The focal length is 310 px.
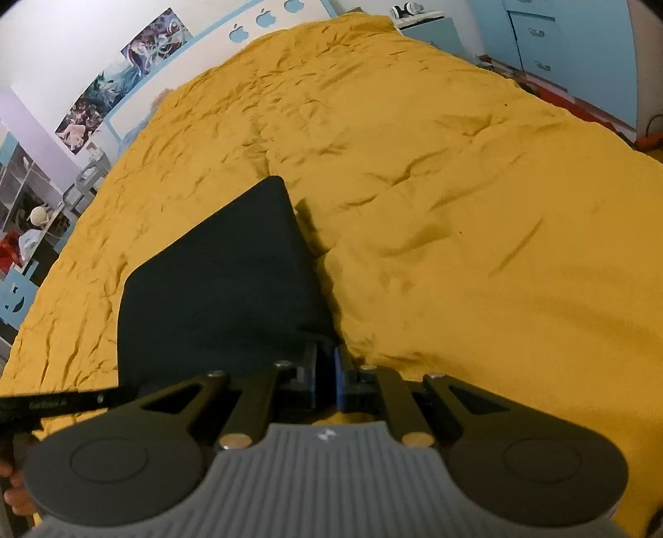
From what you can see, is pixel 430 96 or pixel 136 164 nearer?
pixel 430 96

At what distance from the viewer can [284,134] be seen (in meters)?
0.452

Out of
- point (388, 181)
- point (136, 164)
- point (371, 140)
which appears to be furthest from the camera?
point (136, 164)

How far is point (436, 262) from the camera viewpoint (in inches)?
6.73

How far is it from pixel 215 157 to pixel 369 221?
0.471 m

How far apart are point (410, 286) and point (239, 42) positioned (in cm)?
180.9

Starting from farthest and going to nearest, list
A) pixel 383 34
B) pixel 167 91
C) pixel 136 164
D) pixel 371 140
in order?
pixel 167 91 → pixel 136 164 → pixel 383 34 → pixel 371 140

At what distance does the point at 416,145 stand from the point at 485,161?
2.94 inches

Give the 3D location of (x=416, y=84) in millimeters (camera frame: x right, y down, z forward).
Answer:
(125, -276, 368)

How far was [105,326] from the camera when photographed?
1.174ft

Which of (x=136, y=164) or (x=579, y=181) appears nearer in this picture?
(x=579, y=181)

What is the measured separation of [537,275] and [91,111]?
246.0 centimetres

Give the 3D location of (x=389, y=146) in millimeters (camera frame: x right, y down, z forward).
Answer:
(58, -125, 274)

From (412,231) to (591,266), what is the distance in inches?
4.52

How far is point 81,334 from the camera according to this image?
0.417 meters

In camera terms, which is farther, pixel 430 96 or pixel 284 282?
pixel 430 96

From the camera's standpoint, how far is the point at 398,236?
199mm

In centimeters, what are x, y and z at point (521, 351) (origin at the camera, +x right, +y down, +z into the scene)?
(8.3, 3.2, 11.2)

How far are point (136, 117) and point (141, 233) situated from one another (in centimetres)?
163.0

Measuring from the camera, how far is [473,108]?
9.89 inches

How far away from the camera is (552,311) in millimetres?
114

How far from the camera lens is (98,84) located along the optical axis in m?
1.309

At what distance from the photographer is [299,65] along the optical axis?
90.7cm
